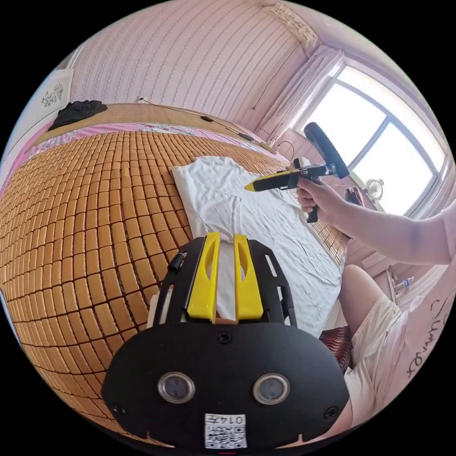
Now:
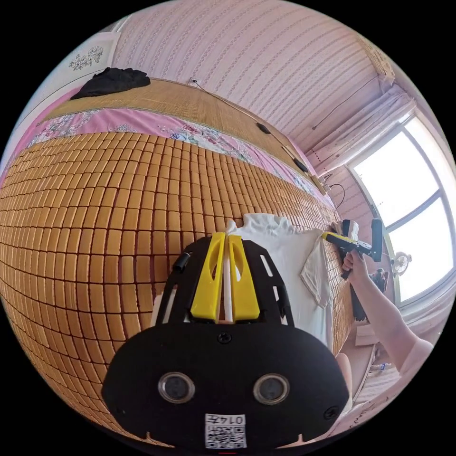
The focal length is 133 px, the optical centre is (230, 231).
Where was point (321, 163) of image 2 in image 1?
[270, 135]
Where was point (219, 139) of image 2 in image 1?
[170, 128]
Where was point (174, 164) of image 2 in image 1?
[144, 140]
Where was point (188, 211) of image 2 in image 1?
[158, 154]
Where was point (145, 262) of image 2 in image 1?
[135, 170]
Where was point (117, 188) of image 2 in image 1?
[113, 151]
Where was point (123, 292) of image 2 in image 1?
[121, 182]
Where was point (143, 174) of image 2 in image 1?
[127, 145]
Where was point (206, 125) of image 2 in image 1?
[159, 122]
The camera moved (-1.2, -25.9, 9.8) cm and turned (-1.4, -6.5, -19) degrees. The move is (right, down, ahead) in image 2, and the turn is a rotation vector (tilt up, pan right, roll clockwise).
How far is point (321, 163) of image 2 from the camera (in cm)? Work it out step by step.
Match in image 1: (270, 135)
Lens distortion: too large to triangulate
Depth by eye ≈ 138.8 cm
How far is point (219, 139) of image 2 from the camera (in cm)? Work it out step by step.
Match in image 1: (170, 128)
Lens distortion: too large to triangulate
Depth by eye ≈ 43.6 cm
